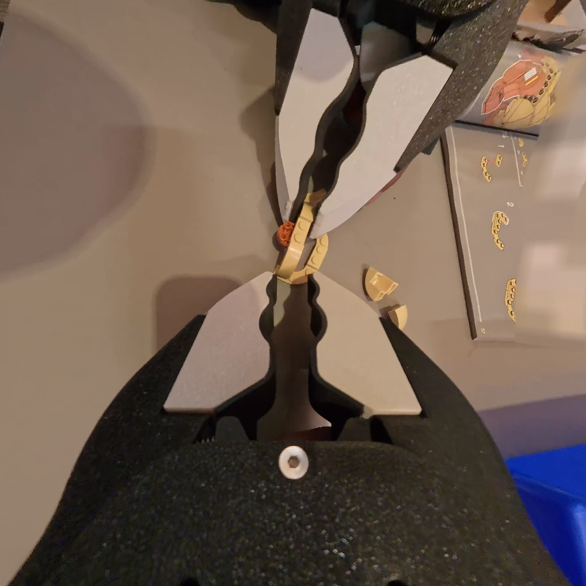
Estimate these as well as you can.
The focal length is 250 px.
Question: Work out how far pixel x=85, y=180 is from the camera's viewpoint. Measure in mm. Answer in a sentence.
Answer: From the lens, pixel x=85, y=180 is about 143 millimeters away.

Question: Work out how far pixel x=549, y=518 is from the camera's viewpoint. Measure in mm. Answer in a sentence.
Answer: From the lens, pixel x=549, y=518 is about 108 millimeters away.

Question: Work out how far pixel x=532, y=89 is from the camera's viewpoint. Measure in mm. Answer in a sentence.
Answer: From the lens, pixel x=532, y=89 is about 184 millimeters away.

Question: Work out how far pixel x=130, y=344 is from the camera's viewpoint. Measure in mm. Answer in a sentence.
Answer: From the lens, pixel x=130, y=344 is about 129 millimeters away.

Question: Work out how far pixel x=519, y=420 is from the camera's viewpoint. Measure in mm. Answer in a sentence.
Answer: From the lens, pixel x=519, y=420 is about 162 millimeters away.

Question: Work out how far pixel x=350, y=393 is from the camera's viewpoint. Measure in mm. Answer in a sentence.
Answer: From the lens, pixel x=350, y=393 is about 67 millimeters away.

